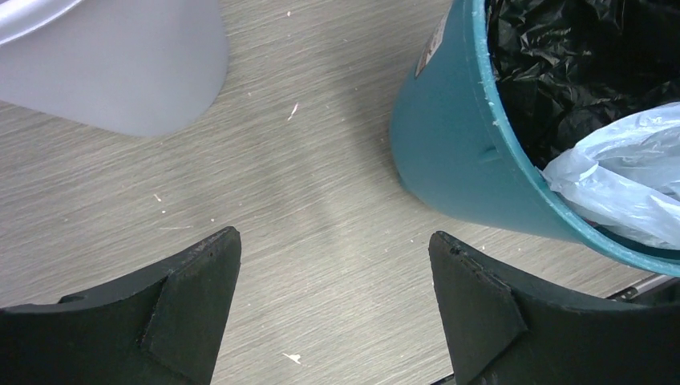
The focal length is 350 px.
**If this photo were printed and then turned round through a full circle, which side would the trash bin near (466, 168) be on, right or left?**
right

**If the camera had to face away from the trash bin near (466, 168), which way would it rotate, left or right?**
left

